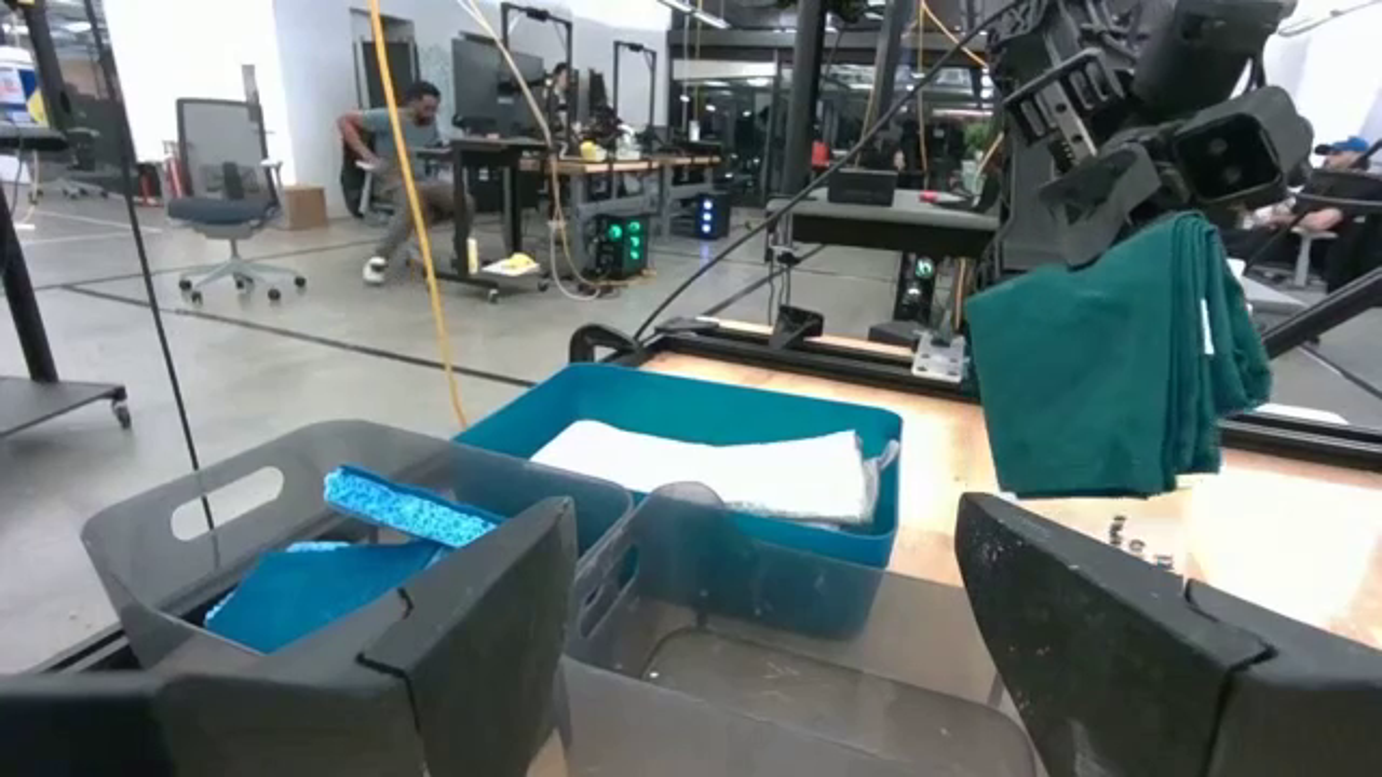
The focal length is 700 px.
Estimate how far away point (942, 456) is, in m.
0.584
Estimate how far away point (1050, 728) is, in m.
0.083
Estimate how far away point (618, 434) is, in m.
0.474
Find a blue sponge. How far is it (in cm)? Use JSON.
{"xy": [400, 508], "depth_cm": 28.8}
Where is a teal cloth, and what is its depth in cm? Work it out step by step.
Pixel: (1110, 391)
Endpoints: (1074, 271), (1162, 491)
Span in the image = √((1162 - 1074)² + (491 - 271)²) = 237 px
Physical span ≈ 11.4 cm
Distance = focal length · physical span / span in the image = 700 · 11.4 / 237 = 33.7 cm
